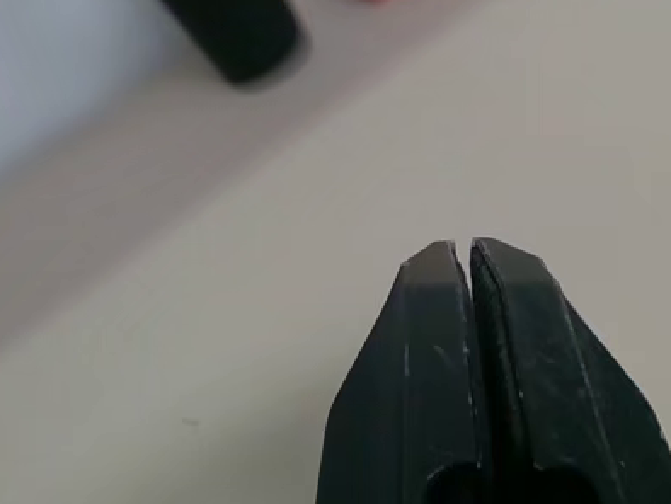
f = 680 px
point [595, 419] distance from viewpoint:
62 mm
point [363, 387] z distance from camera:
70 mm
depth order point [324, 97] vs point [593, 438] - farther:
point [324, 97]
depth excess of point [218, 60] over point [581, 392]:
347 mm
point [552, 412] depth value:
63 mm
